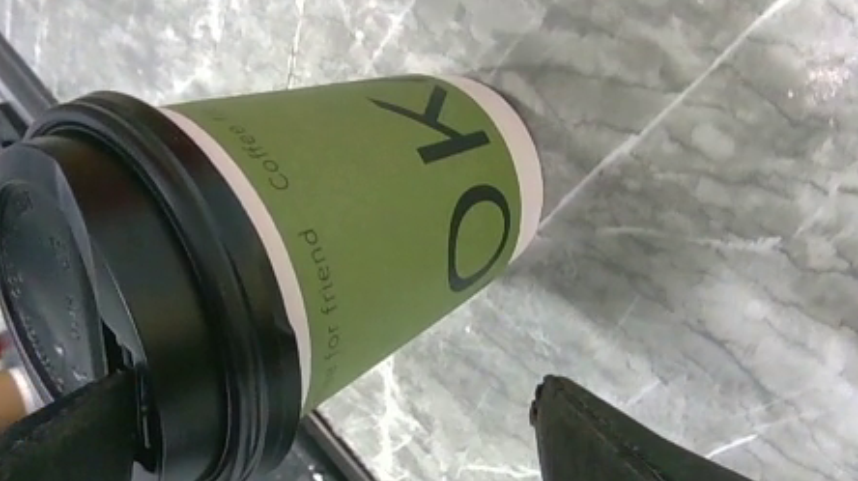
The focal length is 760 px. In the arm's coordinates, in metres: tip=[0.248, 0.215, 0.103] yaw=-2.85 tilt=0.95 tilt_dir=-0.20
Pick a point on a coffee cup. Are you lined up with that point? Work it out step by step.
Coffee cup: at (312, 281)
Going straight down, the gripper lands at: (337, 389)
Gap right in the picture ~ -0.006 m
Gap up in the picture ~ 0.022 m
Picture right, in the arm's axes = (cos(yaw), sin(yaw)) = (cos(-2.85), sin(-2.85)) = (-0.958, -0.287)
Picture up, in the arm's axes = (-sin(yaw), cos(yaw)) = (0.287, -0.958)
Move = gap right * picture right + gap up * picture up = -0.006 * (-0.958, -0.287) + 0.022 * (0.287, -0.958) = (0.012, -0.019) m
Goal = tip + move = (0.248, 0.215) + (0.012, -0.019) = (0.260, 0.196) m
Length of the move = sqrt(0.012**2 + (-0.019)**2) = 0.022 m
Lined up (within 0.02 m)? 0.022 >= 0.02, so no
